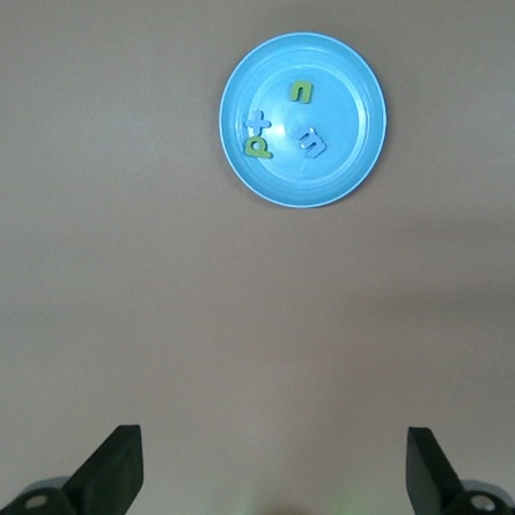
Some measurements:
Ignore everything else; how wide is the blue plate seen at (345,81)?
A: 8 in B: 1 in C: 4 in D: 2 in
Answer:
A
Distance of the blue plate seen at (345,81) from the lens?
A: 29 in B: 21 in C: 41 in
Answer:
B
